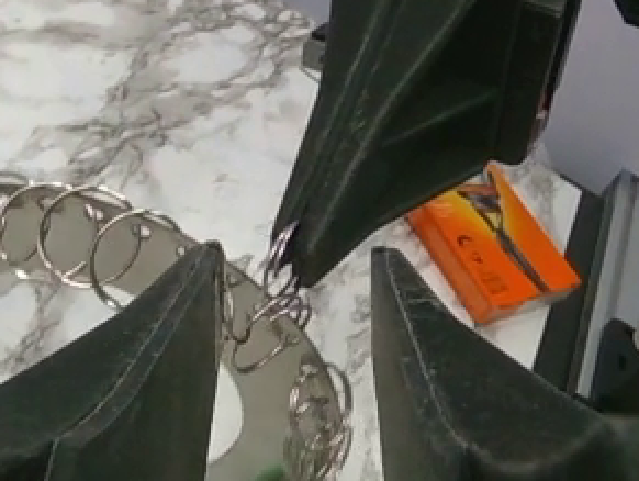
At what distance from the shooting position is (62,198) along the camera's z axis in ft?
0.652

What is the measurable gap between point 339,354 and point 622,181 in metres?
0.408

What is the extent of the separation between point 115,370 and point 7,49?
57.0 cm

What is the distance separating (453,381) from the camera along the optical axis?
0.089 m

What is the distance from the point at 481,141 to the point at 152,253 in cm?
10.2

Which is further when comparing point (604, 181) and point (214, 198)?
point (604, 181)

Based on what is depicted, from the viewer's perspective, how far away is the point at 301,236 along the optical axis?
20.0cm

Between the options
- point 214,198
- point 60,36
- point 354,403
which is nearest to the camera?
point 354,403

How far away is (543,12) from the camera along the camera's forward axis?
0.225 meters

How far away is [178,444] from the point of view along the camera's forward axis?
109mm

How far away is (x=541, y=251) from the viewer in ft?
2.186

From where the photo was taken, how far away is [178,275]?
0.128m

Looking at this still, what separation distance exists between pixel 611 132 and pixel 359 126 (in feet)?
2.177

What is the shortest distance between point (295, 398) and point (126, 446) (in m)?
0.131

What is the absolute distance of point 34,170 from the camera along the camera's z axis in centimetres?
54.7

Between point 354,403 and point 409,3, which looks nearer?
point 409,3

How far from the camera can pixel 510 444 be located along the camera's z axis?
0.071m

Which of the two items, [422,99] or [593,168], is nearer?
[422,99]

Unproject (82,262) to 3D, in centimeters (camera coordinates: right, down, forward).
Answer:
(-5.6, 0.5, 20.4)

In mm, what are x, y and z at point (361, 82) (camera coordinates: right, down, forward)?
(10, -38, 204)

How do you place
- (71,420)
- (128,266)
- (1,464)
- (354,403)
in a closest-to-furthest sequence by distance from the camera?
(1,464) → (71,420) → (128,266) → (354,403)

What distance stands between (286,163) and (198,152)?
0.227 ft

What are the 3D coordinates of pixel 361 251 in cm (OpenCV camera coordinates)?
(3.0, 0.7, 61.9)
